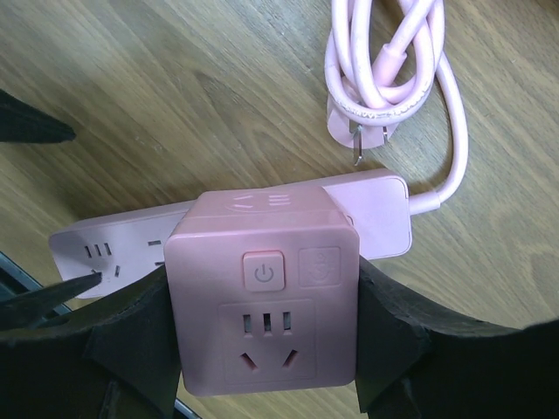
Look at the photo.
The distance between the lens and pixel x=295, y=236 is 103 mm.
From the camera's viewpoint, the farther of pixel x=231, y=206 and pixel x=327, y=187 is pixel x=327, y=187.
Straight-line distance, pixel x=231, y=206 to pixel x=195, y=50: 104 mm.
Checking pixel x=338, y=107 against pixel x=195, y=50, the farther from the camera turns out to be pixel x=195, y=50.
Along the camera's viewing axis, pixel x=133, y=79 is 190 mm out.
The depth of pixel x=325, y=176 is 200 mm.
